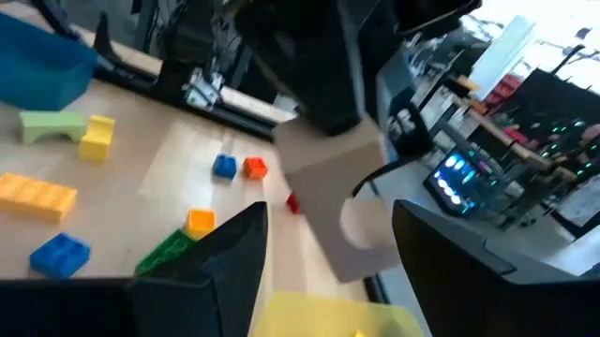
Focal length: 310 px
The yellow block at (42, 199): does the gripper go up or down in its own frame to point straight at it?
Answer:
The gripper should go down.
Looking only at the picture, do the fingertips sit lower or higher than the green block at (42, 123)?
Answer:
The fingertips are lower in the picture.
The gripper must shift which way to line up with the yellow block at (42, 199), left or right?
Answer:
Should be left.
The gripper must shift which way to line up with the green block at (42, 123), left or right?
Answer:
Should be left.
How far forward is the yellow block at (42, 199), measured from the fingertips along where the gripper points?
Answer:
Looks like 17.7cm.
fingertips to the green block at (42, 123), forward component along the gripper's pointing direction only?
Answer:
About 26.7cm.
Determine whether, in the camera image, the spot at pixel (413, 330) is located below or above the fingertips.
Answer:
The spot at pixel (413, 330) appears below the fingertips in the camera image.
